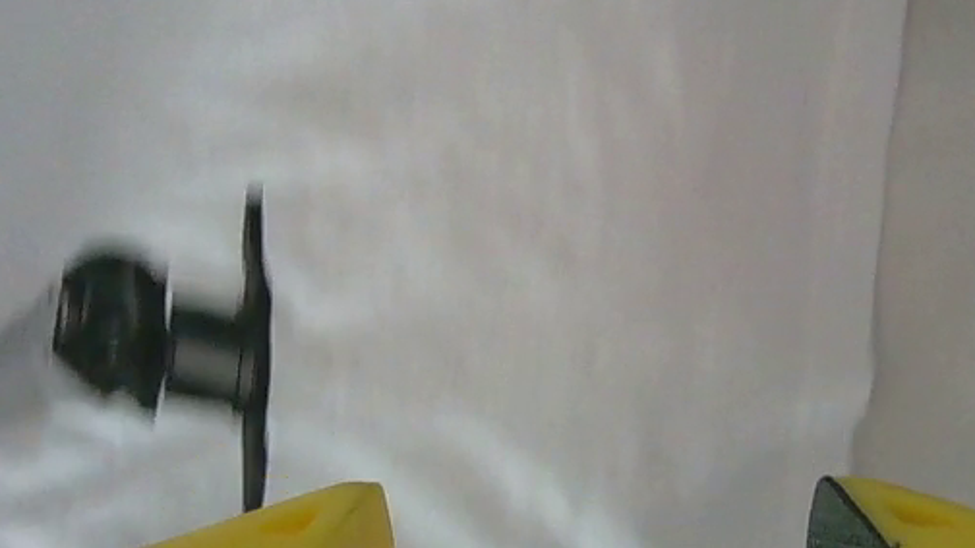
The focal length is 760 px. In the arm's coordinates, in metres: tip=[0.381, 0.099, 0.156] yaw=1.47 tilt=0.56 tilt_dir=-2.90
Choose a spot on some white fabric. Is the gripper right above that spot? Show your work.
White fabric: at (540, 35)
Spot straight below the gripper: (698, 378)
Gap right in the image ≈ -0.048 m
Gap up in the image ≈ 0.110 m
Image right, in the arm's axes = (cos(yaw), sin(yaw)) = (cos(1.47), sin(1.47)) = (0.101, 0.995)
Image up, in the arm's axes = (-sin(yaw), cos(yaw)) = (-0.995, 0.101)
Move = gap right × image right + gap up × image up = -0.048 × (0.101, 0.995) + 0.110 × (-0.995, 0.101) = (-0.114, -0.037) m
New position = tip + move = (0.381, 0.099) + (-0.114, -0.037) = (0.267, 0.062) m
Distance to move = √((-0.114)² + (-0.037)²) = 0.120 m
Lined up (within 0.02 m)? 0.120 ≥ 0.02, so no
